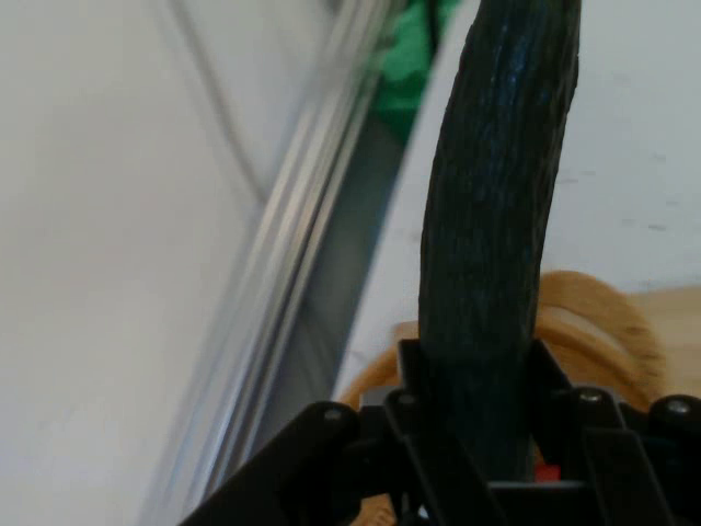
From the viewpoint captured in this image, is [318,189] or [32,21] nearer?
[32,21]

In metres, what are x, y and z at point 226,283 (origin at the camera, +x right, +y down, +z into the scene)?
(-0.144, 0.024, 0.764)

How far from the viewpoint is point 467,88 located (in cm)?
14.9

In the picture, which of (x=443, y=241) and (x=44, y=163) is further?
(x=44, y=163)

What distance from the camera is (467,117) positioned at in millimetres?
149

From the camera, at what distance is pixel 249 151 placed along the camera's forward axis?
788mm

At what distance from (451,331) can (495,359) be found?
0.01 meters

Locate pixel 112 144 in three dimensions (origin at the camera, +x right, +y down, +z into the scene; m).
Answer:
(-0.229, -0.113, 0.638)

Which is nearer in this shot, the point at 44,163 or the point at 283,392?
the point at 44,163

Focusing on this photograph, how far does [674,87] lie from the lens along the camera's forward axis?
1.928 feet

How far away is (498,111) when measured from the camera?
14.6 cm

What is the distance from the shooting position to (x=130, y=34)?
64.9 cm

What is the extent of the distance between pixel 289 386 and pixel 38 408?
28.9 centimetres

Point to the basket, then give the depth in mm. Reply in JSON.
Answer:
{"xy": [604, 328], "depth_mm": 399}

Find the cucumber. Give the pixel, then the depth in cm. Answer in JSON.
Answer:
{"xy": [500, 240], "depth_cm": 15.3}

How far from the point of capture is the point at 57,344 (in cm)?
60.2

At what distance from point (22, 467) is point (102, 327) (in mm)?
138

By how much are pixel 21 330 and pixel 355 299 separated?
1.402 feet

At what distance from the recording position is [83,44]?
1.998 ft
